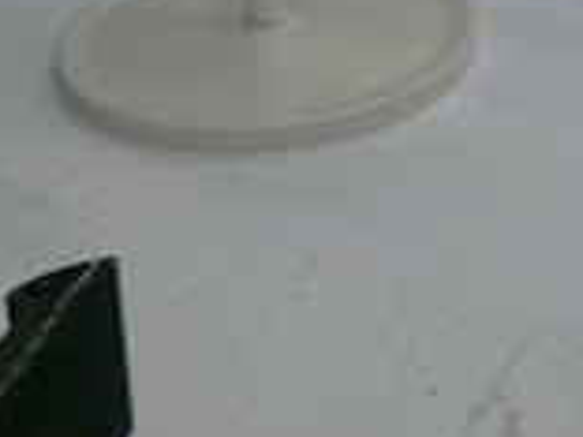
distance from the spot at pixel (x=95, y=5) to the spot at pixel (x=513, y=244) (meters)	0.284
distance from the spot at pixel (x=207, y=166) to the spot at pixel (x=117, y=330) (meters)	0.234
distance from the spot at pixel (x=50, y=140) to the spot at pixel (x=102, y=42) (meters)	0.073
additional distance the spot at pixel (x=207, y=166) beyond the spot at pixel (x=117, y=330) (meters)	0.231
